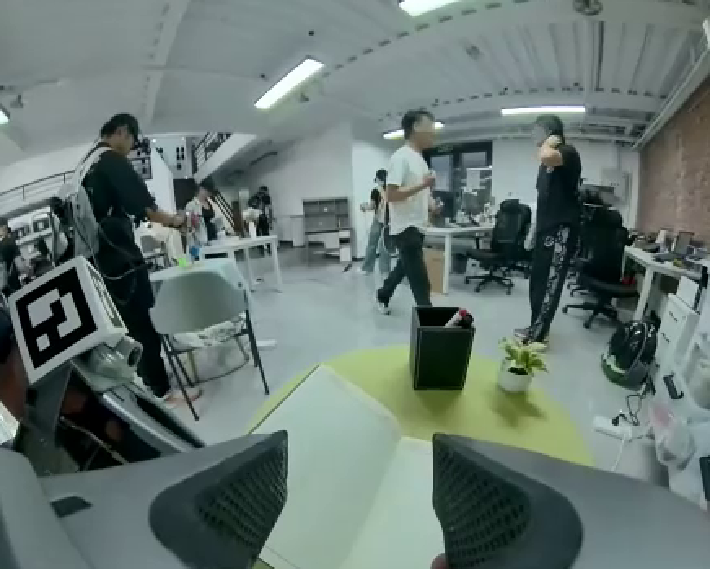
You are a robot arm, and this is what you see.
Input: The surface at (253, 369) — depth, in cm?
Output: 160.8 centimeters
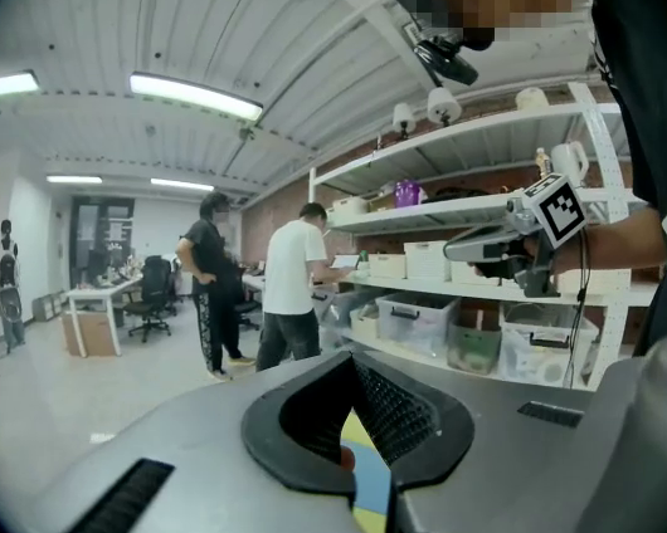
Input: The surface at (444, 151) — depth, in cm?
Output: 100.0 centimeters
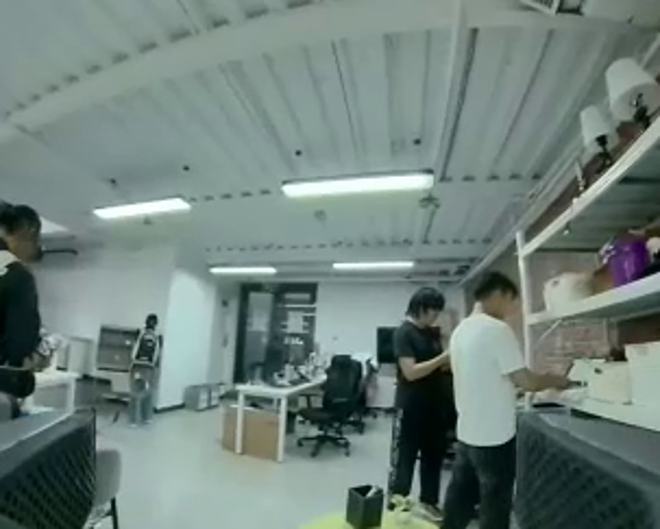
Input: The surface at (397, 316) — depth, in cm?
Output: 605.8 centimeters
